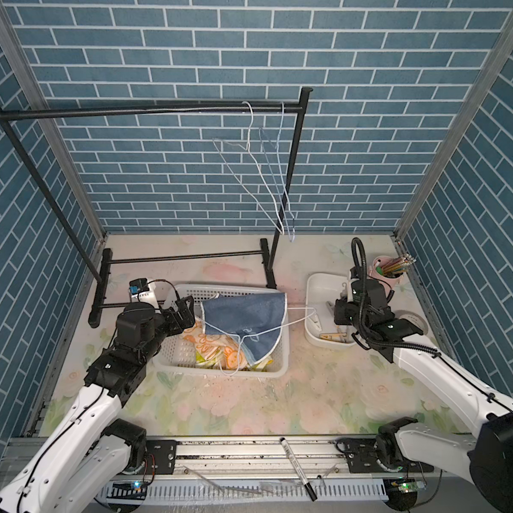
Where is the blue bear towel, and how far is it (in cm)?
(257, 320), 89.4 cm
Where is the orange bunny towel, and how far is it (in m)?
(228, 351), 0.825 m
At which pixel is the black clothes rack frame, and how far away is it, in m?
(102, 264), 1.117 m
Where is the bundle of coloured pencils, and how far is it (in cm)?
(400, 264), 93.3 cm
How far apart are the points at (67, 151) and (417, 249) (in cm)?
125.9
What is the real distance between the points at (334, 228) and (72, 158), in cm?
97.6
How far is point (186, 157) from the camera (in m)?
1.021
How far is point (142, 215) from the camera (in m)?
1.203
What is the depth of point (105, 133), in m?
0.951
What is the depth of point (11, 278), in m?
0.785
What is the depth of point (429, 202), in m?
1.104
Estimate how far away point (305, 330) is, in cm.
90.7
